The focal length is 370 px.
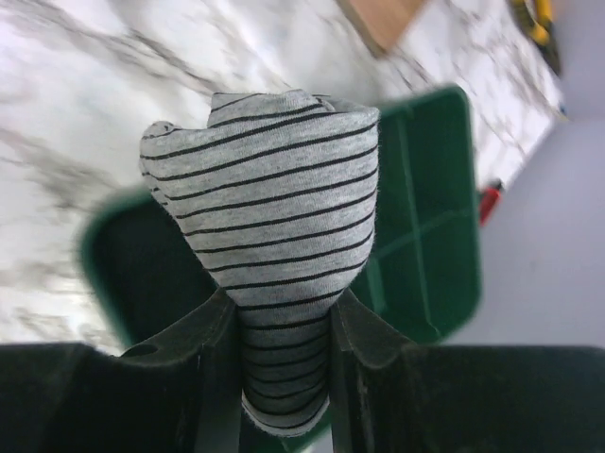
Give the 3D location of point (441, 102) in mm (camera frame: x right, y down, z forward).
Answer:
(116, -107, 314)

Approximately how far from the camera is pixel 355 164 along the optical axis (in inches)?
3.78

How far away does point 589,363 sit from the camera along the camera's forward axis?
0.034m

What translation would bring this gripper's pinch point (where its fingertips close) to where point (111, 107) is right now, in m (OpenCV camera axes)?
(-0.125, -0.102, 0.099)

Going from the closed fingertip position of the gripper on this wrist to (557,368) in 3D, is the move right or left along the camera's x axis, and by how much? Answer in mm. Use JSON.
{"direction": "right", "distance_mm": 30}

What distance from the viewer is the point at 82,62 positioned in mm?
235

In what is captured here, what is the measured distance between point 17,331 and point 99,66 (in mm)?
187

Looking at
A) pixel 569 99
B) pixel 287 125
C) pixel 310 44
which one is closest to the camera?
pixel 287 125

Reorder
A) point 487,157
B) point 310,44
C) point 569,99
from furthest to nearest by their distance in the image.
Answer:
point 569,99, point 487,157, point 310,44

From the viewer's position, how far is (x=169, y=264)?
0.233m

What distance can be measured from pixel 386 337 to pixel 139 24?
0.870 ft

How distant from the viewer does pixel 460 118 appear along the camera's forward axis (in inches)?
12.49

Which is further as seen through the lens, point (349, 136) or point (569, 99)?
point (569, 99)

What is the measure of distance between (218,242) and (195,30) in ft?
0.745

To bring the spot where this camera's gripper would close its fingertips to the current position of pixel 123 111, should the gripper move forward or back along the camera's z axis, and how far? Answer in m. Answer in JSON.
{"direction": "forward", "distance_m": 0.104}

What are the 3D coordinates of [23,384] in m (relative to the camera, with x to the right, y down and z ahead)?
(-0.025, 0.014, 0.032)

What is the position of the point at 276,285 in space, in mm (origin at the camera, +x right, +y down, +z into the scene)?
(-8, 16, 101)

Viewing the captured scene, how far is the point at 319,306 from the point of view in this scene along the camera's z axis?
0.336 ft

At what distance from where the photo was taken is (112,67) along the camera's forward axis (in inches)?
9.59

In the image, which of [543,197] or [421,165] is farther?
[543,197]

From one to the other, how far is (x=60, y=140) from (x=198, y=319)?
0.213 metres

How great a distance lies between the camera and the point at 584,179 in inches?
18.79

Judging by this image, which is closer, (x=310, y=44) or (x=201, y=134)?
(x=201, y=134)

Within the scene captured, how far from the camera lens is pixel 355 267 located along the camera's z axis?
105mm

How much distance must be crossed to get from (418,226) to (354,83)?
0.149 m

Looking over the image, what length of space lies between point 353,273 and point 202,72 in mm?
230

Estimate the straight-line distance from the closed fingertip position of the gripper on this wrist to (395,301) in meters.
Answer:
0.265
